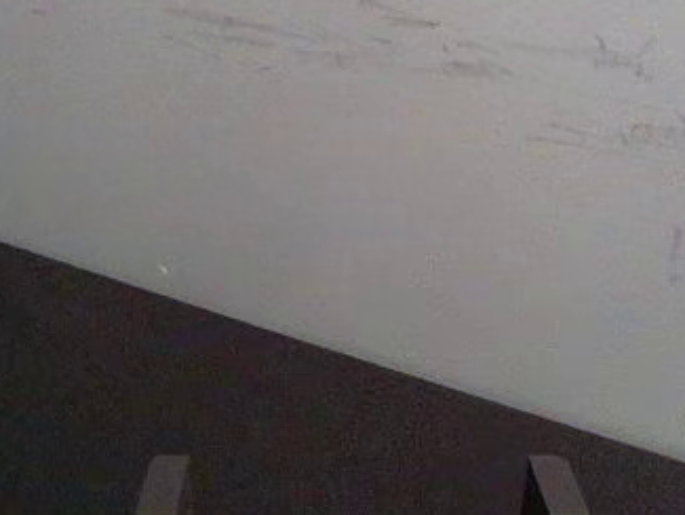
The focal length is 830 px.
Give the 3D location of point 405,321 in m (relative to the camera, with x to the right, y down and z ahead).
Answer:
(0.033, 0.034, 0.442)

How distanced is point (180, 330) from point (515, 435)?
0.178 m

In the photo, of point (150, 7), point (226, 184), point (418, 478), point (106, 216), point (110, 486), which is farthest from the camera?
point (106, 216)

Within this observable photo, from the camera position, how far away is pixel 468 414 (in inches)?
16.44

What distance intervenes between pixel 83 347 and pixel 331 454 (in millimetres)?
136

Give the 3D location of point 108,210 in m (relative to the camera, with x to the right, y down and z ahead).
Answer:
(-0.133, -0.027, 0.468)

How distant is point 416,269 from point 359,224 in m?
0.037

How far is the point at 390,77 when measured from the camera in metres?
0.390

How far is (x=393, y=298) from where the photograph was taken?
439mm

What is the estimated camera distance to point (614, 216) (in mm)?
388

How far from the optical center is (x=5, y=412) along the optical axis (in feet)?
1.218

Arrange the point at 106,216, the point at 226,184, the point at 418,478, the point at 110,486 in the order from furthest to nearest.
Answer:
the point at 106,216 → the point at 226,184 → the point at 418,478 → the point at 110,486

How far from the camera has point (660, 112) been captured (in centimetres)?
36.2

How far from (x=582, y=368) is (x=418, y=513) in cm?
12.1

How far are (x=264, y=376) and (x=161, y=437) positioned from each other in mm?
65

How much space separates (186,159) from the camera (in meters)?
0.441

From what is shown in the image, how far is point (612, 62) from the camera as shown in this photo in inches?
14.12

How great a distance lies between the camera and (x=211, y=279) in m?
0.468

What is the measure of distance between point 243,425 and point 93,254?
0.159 metres

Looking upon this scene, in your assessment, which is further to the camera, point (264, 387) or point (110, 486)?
point (264, 387)

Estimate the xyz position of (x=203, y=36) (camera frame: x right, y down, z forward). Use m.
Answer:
(-0.070, -0.110, 0.409)

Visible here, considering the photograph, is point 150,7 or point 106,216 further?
point 106,216

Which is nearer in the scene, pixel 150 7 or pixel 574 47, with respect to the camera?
pixel 574 47
